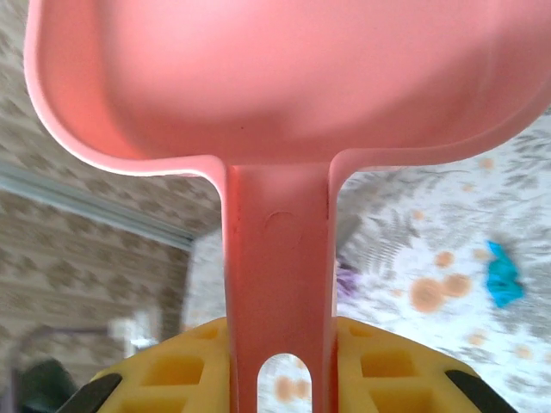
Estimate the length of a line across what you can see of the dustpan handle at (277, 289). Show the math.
True size: about 2.4 cm
Edges: (226, 289), (333, 289)
Apparent size = 333 - 226 = 107 px
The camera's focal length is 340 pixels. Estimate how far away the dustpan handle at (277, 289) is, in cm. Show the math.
Distance = focal length * true size / apparent size = 340 * 2.4 / 107 = 7.6 cm
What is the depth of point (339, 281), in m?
0.555
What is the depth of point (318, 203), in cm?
7.2
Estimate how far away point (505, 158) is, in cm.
45.3
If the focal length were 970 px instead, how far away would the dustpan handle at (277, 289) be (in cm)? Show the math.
Distance = focal length * true size / apparent size = 970 * 2.4 / 107 = 21.8 cm
